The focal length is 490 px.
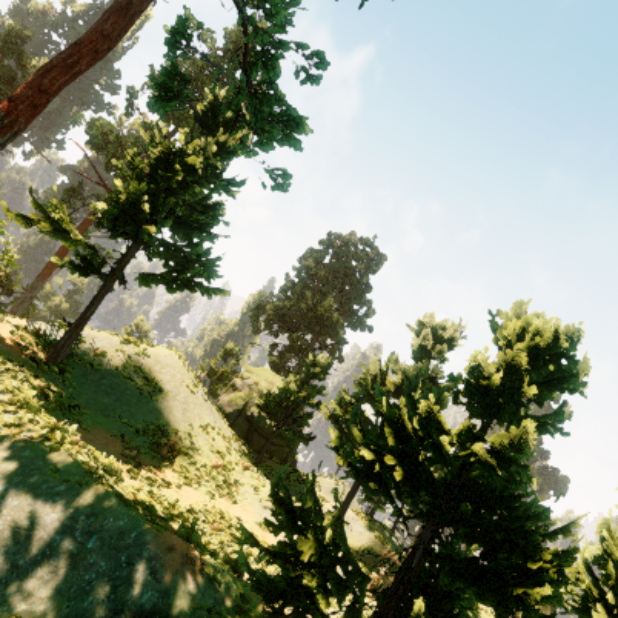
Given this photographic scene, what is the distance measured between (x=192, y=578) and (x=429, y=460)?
290 inches

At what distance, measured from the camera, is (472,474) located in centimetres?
564

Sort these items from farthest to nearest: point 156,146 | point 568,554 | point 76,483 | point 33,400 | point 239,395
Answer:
point 239,395
point 156,146
point 33,400
point 76,483
point 568,554

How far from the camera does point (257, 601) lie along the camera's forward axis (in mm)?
11015

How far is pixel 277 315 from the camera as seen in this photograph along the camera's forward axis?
4304cm

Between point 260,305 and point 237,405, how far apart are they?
18207 millimetres

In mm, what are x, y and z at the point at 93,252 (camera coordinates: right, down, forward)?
(-7038, -1868, 17097)

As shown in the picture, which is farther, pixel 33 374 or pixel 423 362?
pixel 423 362

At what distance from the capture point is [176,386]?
20.6m

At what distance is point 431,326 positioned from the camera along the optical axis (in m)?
21.9

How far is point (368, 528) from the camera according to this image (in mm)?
24739

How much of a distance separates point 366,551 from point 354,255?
28.5 meters

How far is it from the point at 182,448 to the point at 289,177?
1024 centimetres

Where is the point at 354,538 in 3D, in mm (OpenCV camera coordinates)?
(2288, 11018, 23661)

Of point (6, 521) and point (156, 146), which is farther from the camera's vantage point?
point (156, 146)

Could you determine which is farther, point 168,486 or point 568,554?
point 168,486

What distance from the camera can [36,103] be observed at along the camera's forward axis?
10762 millimetres

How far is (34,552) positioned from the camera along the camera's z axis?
9615 mm

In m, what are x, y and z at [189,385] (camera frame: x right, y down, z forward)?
(-4.87, 3.19, 21.33)

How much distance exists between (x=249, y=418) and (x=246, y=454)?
2771 millimetres

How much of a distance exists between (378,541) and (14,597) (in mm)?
18315

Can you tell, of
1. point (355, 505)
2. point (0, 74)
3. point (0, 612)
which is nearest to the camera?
point (0, 612)

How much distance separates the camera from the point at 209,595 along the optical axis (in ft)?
34.3
